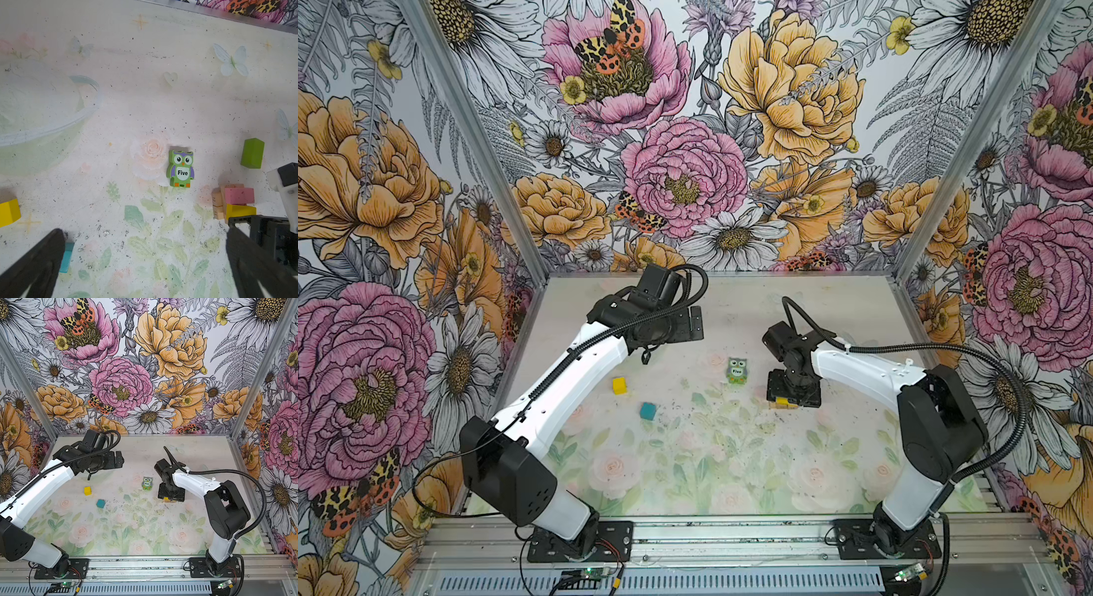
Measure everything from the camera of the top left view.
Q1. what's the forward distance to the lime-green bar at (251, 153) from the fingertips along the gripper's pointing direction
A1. 267 mm

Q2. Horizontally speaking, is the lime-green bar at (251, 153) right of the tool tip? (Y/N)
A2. Y

